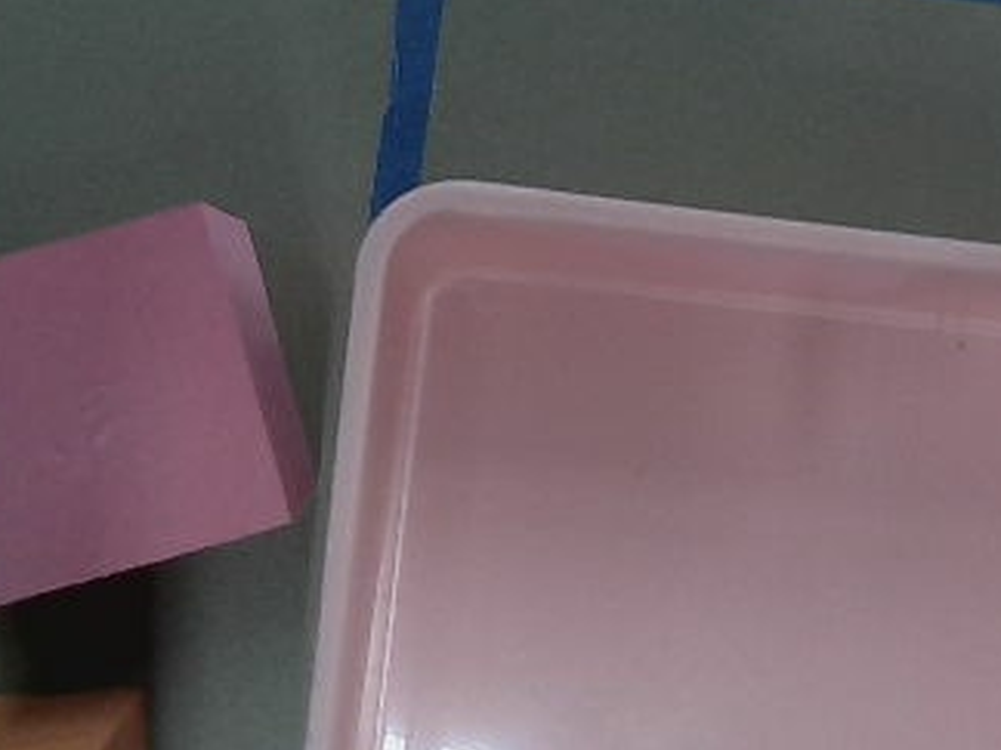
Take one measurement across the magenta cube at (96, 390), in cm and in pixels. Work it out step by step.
Actual size ≈ 5.7 cm
Opposite edges: (55, 243), (146, 564)
Size in the image = √((146 − 55)² + (564 − 243)²) = 334 px
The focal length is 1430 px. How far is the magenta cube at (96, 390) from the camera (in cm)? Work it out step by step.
Depth = focal length × actual size / size in the image = 1430 × 5.7 / 334 = 24.4 cm
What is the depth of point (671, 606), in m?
0.32
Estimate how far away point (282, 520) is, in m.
0.25
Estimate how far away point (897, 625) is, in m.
0.32
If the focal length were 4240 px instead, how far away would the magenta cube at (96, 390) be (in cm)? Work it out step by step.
Depth = focal length × actual size / size in the image = 4240 × 5.7 / 334 = 72.4 cm
